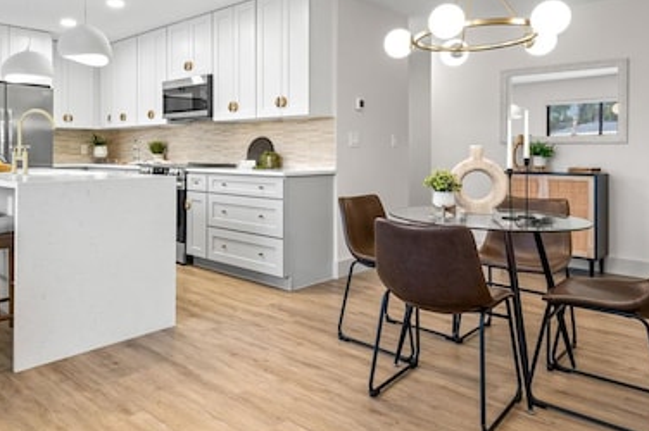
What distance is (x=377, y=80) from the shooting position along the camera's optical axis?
4917 mm

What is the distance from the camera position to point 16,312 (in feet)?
7.82

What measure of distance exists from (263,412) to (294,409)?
132 mm

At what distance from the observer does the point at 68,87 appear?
19.6ft

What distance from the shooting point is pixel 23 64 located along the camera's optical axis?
3.55 meters

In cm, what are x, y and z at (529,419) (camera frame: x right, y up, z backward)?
(80, -80, -232)

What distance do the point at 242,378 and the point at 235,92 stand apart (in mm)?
2945

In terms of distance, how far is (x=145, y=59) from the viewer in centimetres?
560

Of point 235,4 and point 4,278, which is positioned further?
point 235,4

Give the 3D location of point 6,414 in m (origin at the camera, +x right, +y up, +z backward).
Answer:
(-1.29, -0.80, -2.04)

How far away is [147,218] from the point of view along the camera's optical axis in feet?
9.57

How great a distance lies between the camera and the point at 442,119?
19.6 ft

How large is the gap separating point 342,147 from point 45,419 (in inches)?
124

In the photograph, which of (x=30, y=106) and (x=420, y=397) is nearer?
(x=420, y=397)

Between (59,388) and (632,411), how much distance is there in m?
2.44

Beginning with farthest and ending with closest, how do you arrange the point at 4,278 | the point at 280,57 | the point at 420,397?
the point at 280,57 → the point at 4,278 → the point at 420,397

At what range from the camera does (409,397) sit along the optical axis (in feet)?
7.97

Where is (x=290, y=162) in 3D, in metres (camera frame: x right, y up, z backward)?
(-0.34, 0.51, -4.90)

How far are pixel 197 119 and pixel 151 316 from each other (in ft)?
8.50

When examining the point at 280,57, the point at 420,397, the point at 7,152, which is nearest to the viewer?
the point at 420,397

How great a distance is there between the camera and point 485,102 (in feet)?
18.6

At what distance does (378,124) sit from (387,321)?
220cm

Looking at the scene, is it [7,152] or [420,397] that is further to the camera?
[7,152]
